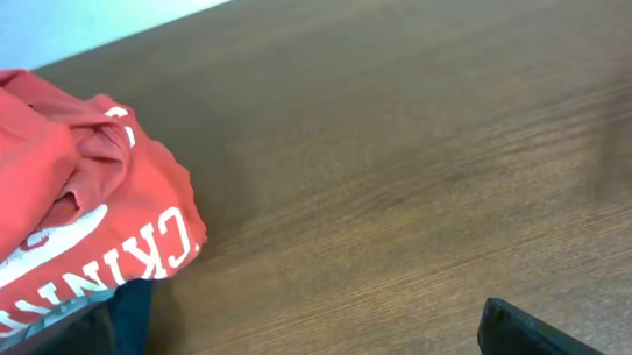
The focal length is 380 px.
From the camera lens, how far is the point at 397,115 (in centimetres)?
36.0

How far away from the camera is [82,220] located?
0.767 feet

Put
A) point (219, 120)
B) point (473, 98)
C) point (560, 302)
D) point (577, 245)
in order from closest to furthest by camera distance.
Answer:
point (560, 302), point (577, 245), point (473, 98), point (219, 120)

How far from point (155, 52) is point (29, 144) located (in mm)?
328

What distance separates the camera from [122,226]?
0.786 feet

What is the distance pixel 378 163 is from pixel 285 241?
0.345ft

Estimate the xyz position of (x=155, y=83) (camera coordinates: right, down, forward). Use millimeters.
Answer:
(-199, -117, 462)

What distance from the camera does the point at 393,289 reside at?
0.861 ft

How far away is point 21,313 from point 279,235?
0.570 ft

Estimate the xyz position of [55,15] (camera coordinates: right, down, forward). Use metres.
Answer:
(-0.359, -0.223, 0.506)

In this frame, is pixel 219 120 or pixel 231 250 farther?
pixel 219 120

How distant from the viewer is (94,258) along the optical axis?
22.6cm

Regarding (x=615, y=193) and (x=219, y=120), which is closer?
(x=615, y=193)

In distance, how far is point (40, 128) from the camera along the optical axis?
0.237 metres

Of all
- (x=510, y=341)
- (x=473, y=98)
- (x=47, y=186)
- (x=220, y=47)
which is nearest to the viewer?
(x=510, y=341)

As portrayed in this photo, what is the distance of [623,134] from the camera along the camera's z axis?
0.308 metres

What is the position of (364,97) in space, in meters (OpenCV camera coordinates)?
(0.048, -0.080, 0.383)

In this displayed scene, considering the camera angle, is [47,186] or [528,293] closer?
[47,186]

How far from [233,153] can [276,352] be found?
192 millimetres

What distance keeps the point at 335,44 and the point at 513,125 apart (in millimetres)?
215

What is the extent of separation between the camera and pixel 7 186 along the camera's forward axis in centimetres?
20.8

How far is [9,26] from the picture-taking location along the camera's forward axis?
1.634 feet

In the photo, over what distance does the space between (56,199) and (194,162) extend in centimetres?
14.5
